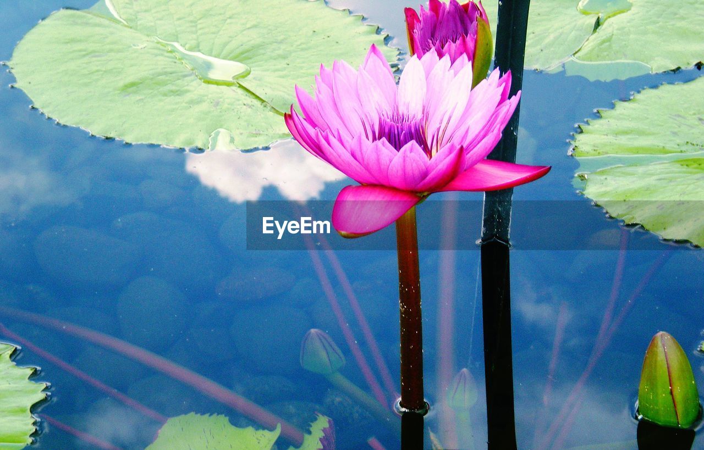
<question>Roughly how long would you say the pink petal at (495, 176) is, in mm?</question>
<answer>67</answer>
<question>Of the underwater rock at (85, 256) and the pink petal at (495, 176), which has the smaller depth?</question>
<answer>pink petal</answer>
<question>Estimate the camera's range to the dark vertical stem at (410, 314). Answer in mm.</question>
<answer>606</answer>
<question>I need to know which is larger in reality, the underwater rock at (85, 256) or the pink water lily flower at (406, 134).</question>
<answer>pink water lily flower</answer>
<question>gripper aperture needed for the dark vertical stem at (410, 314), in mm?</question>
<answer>13</answer>
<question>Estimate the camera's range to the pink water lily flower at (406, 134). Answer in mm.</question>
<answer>567</answer>
